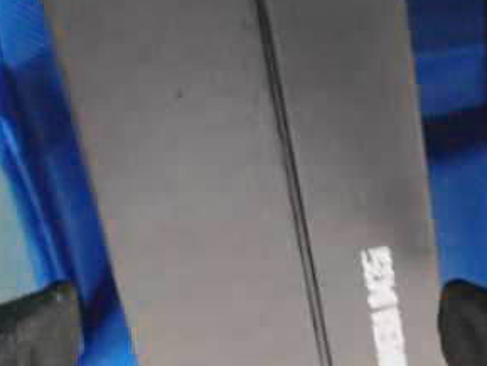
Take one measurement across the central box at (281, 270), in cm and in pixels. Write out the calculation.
Physical size ≈ 5.0 cm
Endpoints: (123, 300), (431, 243)
Size in pixels = √((431 - 123)² + (300 - 243)²) = 313 px
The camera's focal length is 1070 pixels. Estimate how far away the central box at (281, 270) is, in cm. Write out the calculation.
Depth = focal length × physical size / size in pixels = 1070 × 5.0 / 313 = 17.1 cm
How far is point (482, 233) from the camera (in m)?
0.258
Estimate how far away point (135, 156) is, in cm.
16.0
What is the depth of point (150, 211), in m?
0.164
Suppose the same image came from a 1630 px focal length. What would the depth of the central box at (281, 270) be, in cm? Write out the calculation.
Depth = focal length × physical size / size in pixels = 1630 × 5.0 / 313 = 26.0 cm
